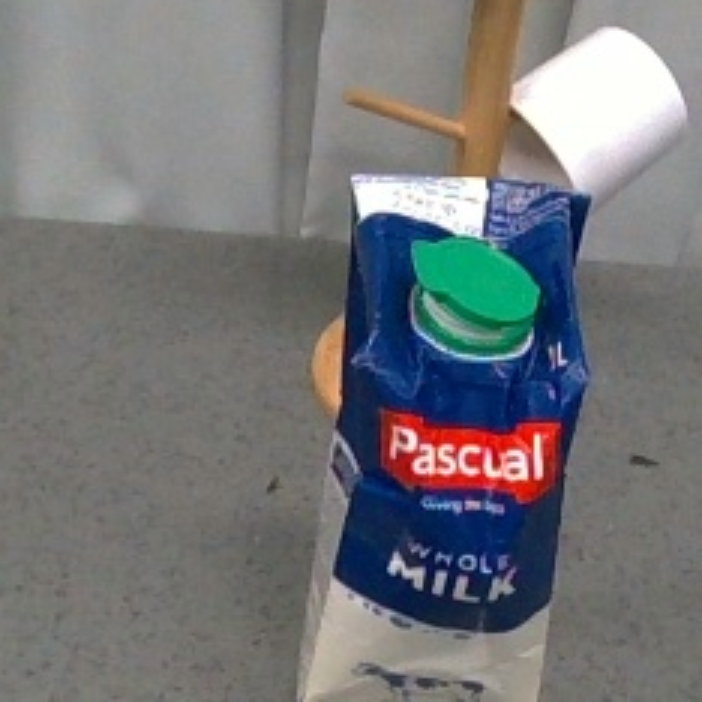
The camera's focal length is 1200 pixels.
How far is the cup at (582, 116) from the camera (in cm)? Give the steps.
True size ≈ 6.3 cm
Opposite edges: (546, 65), (629, 182)
Size in the image = sqrt((629 - 546)^2 + (182 - 65)^2) = 143 px
Distance = focal length * true size / size in the image = 1200 * 6.3 / 143 = 52.9 cm
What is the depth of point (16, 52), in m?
0.668
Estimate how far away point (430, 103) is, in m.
0.654
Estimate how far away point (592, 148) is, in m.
0.509
